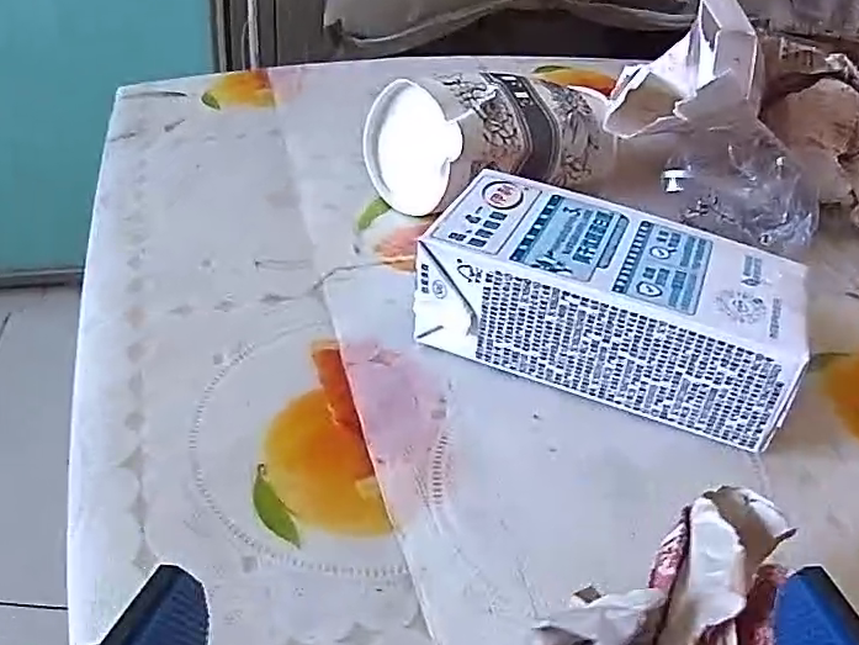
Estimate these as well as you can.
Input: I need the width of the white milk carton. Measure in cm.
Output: 5.8
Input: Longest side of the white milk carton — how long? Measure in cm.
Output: 10.8
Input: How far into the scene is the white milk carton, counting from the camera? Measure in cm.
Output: 19.2
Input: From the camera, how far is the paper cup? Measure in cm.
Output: 26.0
